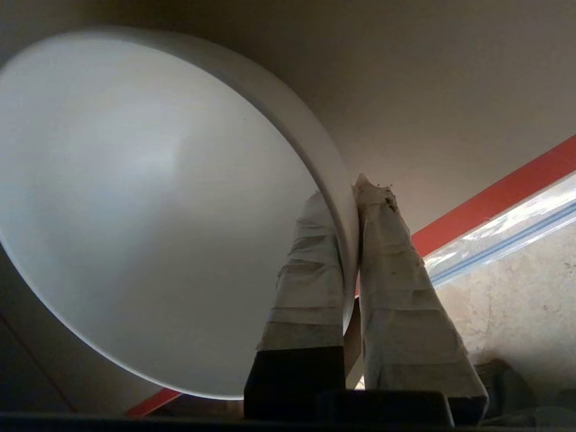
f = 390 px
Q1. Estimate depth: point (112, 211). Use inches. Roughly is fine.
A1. 6 inches

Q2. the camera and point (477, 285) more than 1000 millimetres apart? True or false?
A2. false

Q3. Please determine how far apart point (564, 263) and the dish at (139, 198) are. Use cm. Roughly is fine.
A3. 63 centimetres

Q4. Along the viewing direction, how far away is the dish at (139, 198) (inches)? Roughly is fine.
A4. 6 inches

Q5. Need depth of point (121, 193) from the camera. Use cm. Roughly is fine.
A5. 16 centimetres

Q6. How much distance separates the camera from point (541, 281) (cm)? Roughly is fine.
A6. 59 centimetres

